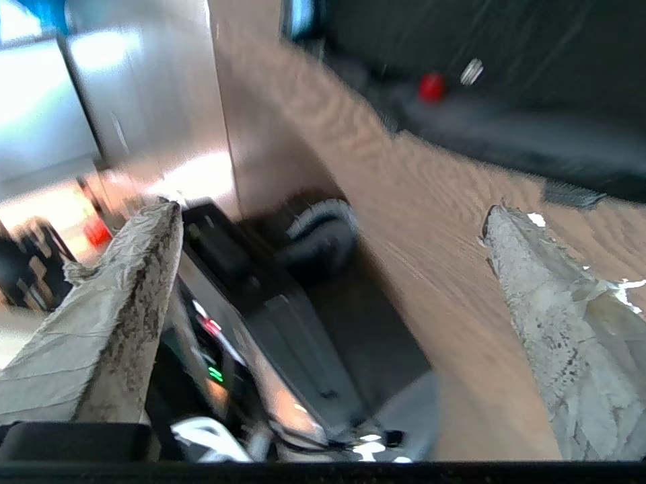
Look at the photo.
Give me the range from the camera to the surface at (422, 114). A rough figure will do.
0.29 m
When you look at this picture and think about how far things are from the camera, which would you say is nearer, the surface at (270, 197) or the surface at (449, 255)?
the surface at (449, 255)
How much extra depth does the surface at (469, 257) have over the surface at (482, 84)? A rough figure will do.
0.26 m
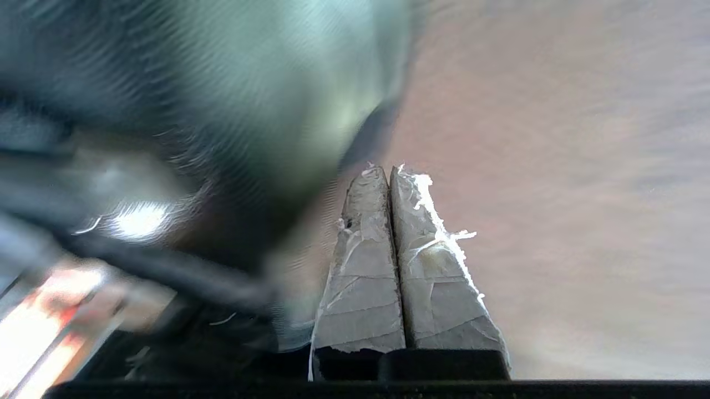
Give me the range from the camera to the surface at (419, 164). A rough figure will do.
0.29 m
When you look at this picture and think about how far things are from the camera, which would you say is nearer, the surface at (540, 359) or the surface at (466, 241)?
the surface at (466, 241)
